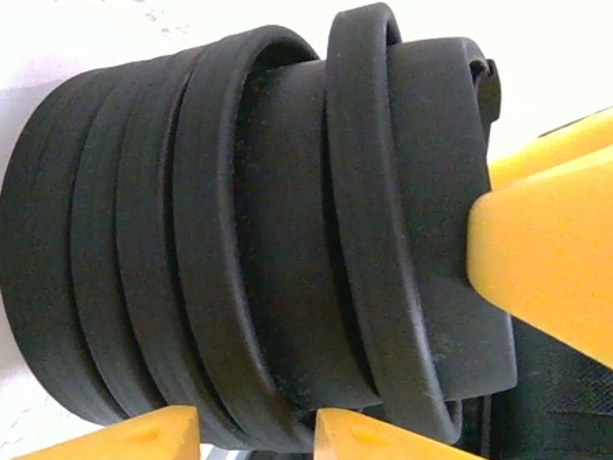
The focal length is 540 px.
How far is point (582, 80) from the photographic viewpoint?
1.523 feet

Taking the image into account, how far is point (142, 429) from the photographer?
0.077m

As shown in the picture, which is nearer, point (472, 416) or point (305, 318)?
point (305, 318)

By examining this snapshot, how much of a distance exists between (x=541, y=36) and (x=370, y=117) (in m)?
0.444

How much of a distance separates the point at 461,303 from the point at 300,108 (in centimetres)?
3.9

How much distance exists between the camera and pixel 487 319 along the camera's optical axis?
0.084 m

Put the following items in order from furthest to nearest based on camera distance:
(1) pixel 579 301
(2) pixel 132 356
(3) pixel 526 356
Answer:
(3) pixel 526 356 → (2) pixel 132 356 → (1) pixel 579 301

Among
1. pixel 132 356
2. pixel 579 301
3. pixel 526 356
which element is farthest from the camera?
pixel 526 356

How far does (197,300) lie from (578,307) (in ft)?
0.169

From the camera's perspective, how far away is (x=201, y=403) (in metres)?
0.091

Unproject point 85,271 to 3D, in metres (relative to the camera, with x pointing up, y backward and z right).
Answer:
(-0.007, -0.089, -0.038)

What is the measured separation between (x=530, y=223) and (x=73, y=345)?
3.07 inches

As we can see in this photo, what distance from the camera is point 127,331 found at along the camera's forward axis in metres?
0.090

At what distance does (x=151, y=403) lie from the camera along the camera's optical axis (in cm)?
9.7

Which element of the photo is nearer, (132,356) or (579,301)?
(579,301)

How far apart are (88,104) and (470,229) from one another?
0.238ft

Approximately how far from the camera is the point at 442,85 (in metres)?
0.087

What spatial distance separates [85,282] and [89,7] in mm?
69

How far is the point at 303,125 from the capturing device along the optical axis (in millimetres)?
86

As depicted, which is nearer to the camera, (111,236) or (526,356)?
(111,236)

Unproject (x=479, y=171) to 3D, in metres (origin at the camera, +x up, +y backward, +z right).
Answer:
(0.008, -0.081, 0.025)

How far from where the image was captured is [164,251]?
0.273 ft

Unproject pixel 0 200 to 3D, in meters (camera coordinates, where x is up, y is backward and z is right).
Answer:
(0.006, -0.096, -0.057)
